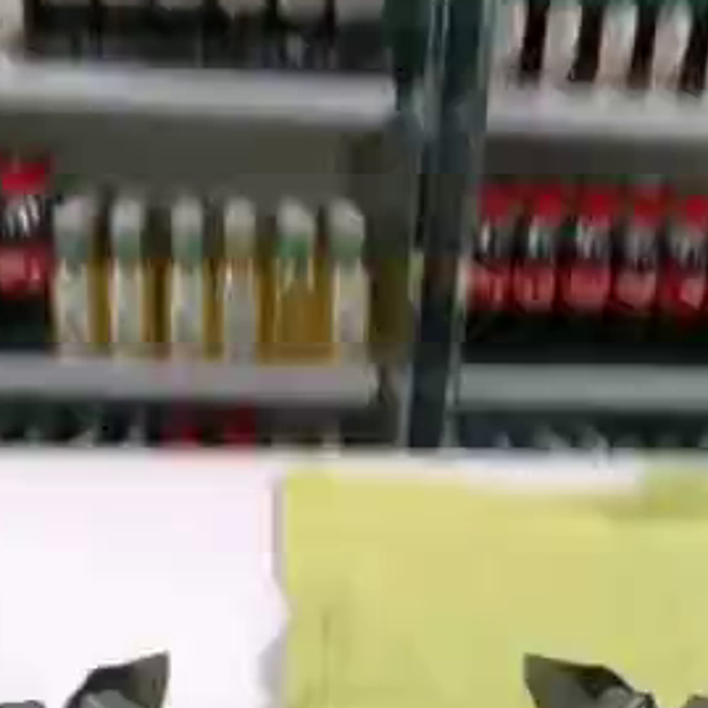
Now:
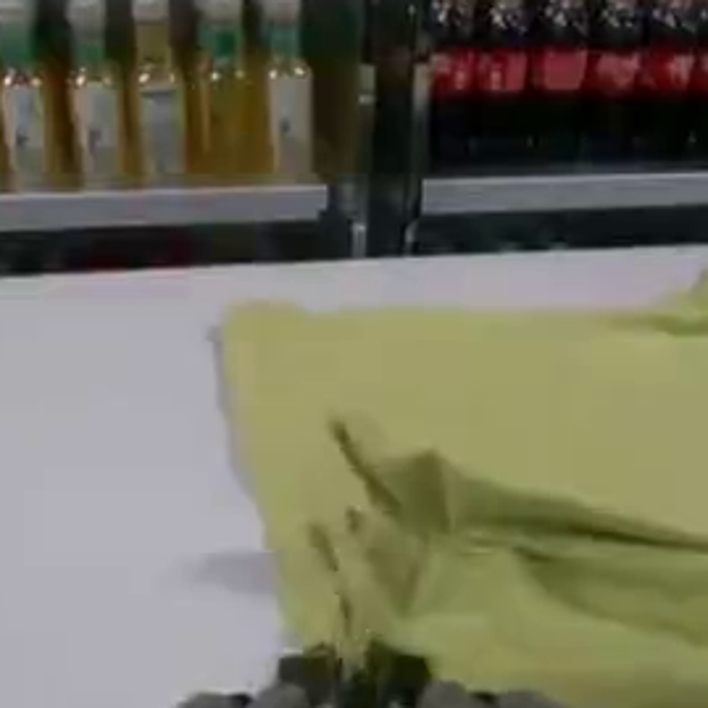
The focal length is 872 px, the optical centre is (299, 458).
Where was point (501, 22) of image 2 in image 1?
[535, 244]
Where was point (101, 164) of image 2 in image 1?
[186, 346]
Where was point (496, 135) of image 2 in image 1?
[529, 337]
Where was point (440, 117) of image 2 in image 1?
[478, 322]
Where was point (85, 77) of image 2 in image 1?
[180, 275]
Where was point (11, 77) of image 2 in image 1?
[120, 272]
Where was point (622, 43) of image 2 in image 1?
[640, 266]
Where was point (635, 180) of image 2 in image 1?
[653, 381]
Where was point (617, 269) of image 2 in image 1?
[597, 476]
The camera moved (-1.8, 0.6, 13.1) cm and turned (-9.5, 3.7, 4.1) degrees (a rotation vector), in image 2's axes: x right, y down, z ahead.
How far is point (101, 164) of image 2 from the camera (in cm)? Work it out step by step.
Match in image 1: (186, 346)
Lens distortion: small
Without the rotation = (186, 346) rotated by (9.5, -3.7, -4.1) degrees = (110, 203)
Disparity in y = 203 - 164 = 39 px
Pixels from centre = 203 - 458 = -255 px
Depth = (focal length * move down - pixels from centre * move ahead) / disparity = (872 * 0.6 - (-255) * 13.1) / 39 = (523.2 - (-3340.5)) / 39 = 3863.7 / 39 = 99.1 cm
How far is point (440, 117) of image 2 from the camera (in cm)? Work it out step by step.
Match in image 1: (478, 322)
Lens distortion: small
Without the rotation = (478, 322) rotated by (9.5, -3.7, -4.1) degrees = (410, 160)
Disparity in y = 160 - 117 = 43 px
Pixels from centre = 160 - 458 = -298 px
Depth = (focal length * move down - pixels from centre * move ahead) / disparity = (872 * 0.6 - (-298) * 13.1) / 43 = (523.2 - (-3903.8)) / 43 = 4427 / 43 = 103.0 cm
